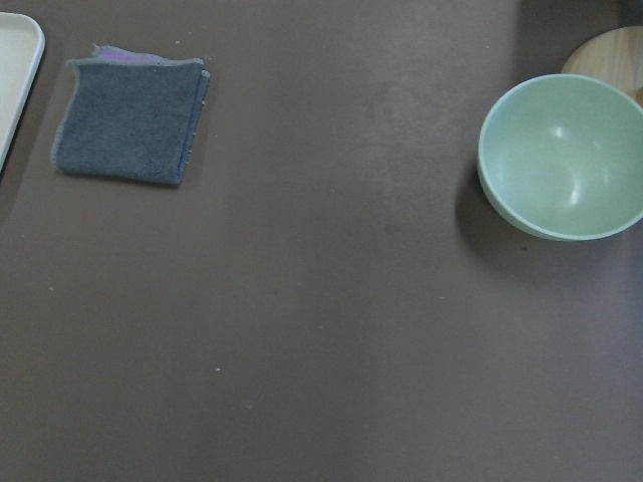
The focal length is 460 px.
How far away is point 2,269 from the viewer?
1.353 ft

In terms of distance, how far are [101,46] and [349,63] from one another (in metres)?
0.246

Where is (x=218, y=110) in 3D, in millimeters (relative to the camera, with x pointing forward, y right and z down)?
(438, -98, -121)

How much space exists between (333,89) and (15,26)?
33.5 centimetres

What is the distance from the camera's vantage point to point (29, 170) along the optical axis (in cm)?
43.5

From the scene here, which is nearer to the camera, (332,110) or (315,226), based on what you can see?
(315,226)

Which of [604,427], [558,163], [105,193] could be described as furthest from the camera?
[105,193]

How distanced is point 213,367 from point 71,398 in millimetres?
120

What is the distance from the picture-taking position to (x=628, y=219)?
334mm

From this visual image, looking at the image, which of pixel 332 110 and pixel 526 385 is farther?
pixel 332 110

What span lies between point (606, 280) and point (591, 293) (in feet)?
0.056

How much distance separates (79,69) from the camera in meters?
0.447

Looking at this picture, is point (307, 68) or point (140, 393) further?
point (307, 68)

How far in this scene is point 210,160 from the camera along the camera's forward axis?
42.6 cm

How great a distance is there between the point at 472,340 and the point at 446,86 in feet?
0.751

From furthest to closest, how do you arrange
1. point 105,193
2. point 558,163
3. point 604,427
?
point 105,193 > point 558,163 > point 604,427

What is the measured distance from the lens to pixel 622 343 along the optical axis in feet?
1.189

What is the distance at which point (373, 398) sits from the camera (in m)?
0.365

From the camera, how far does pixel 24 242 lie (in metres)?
0.417

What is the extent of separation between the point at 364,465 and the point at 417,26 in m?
0.392

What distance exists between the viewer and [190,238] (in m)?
0.408

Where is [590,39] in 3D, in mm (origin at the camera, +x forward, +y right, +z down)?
(427, 247, -185)

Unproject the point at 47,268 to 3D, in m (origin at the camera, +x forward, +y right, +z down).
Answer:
(0.410, -0.243, 0.026)
